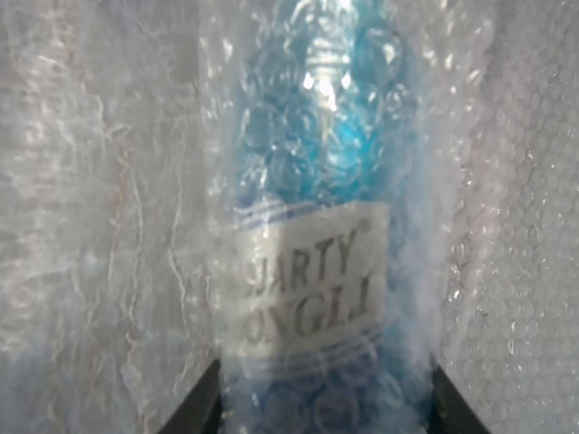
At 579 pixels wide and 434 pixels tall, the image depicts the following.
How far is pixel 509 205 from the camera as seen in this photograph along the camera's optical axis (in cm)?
12.5

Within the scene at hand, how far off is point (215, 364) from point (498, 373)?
135 millimetres

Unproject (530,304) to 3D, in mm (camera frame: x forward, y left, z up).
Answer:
(136, -123, -41)

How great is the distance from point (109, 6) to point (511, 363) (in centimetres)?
21.7

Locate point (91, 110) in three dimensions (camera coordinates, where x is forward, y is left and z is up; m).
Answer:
(0.093, 0.061, 0.031)

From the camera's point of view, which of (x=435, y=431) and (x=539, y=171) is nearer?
(x=435, y=431)

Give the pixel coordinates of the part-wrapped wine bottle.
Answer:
(306, 149)

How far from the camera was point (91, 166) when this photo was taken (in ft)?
0.308

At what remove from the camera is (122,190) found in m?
0.097

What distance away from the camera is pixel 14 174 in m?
0.090

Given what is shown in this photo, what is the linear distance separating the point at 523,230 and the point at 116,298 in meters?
0.174

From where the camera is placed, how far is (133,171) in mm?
97

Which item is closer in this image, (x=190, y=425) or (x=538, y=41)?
(x=190, y=425)

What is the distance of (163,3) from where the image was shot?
95 millimetres

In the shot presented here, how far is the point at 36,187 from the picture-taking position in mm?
91

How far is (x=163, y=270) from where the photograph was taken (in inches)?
4.01

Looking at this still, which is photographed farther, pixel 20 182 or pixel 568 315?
pixel 568 315

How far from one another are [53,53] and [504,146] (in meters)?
0.172
